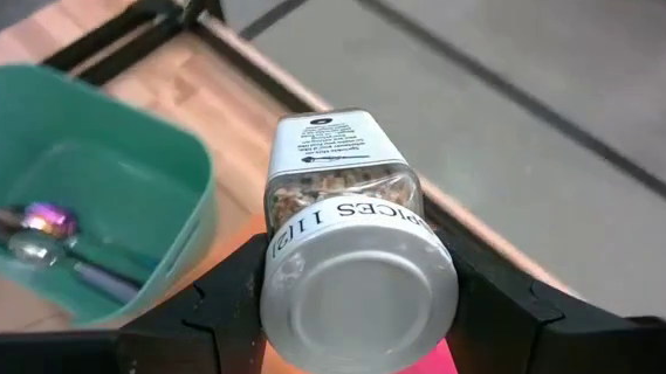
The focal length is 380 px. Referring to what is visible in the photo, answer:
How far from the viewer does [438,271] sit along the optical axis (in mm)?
85

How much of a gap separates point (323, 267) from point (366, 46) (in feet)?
6.07

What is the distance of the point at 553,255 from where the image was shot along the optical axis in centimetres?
141.8

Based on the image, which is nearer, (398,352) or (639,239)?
(398,352)

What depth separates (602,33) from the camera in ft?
6.28

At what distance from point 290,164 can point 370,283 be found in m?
0.04

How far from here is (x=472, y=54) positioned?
1.82 m

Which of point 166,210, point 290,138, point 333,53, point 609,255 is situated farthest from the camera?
point 333,53

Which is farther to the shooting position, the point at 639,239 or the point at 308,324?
the point at 639,239

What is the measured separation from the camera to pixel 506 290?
71 mm

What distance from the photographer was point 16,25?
562 millimetres

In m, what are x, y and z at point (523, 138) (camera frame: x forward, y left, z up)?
(1.635, -0.807, 0.206)

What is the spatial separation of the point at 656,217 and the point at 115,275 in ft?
6.11

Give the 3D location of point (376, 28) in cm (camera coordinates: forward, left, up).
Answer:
(184.4, -20.7, 76.1)

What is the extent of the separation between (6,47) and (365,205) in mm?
697

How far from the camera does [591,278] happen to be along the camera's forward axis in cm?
138.9

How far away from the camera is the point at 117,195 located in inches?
17.78

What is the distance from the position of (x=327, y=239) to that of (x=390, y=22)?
1.98 m

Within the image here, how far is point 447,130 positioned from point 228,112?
4.209ft

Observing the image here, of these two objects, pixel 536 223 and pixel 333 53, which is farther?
pixel 333 53

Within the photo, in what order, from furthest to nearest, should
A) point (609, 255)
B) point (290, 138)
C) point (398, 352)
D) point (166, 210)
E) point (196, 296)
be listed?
point (609, 255) > point (166, 210) > point (290, 138) > point (398, 352) > point (196, 296)

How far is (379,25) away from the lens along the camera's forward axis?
6.077 ft

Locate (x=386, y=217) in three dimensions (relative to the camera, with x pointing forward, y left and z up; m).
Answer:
(0.084, -0.012, -0.007)
